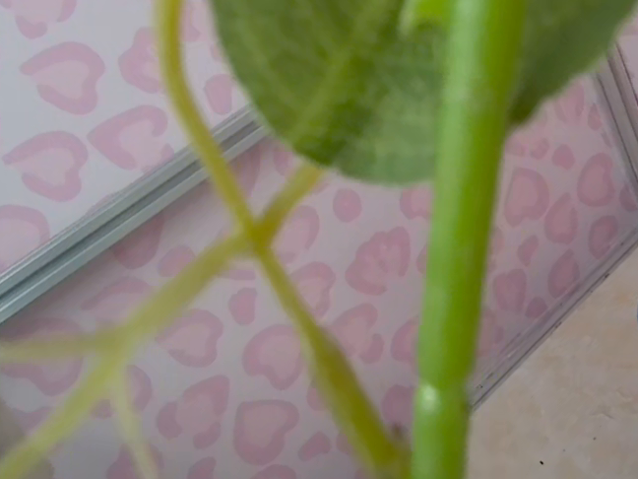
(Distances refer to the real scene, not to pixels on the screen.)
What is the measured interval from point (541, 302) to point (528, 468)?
269mm

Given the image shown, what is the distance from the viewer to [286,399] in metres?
0.78

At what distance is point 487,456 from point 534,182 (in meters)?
0.33

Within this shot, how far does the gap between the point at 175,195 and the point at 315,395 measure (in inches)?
11.11

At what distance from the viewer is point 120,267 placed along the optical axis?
693mm

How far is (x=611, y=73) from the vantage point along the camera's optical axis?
31.39 inches

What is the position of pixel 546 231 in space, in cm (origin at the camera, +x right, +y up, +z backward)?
(30.9, 1.1, -85.3)

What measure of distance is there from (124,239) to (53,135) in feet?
0.36

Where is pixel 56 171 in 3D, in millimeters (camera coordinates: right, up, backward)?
(-232, 62, -654)

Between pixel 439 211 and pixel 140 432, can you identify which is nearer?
pixel 439 211

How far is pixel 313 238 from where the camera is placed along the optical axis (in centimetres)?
74.9

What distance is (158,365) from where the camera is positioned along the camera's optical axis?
73.0 centimetres

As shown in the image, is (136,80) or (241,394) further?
(241,394)

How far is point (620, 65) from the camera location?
791mm

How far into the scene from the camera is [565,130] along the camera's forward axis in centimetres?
82.6

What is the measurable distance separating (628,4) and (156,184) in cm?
63.4

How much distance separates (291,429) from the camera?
2.607ft

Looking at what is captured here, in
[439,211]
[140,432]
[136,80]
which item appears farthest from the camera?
[140,432]

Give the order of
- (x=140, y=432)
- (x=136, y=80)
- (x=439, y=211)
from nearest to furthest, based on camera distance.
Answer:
1. (x=439, y=211)
2. (x=136, y=80)
3. (x=140, y=432)

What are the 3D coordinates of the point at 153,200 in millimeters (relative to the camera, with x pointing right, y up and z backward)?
(-148, 38, -653)

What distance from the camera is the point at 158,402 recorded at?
2.420 feet

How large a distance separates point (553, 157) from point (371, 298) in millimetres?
297
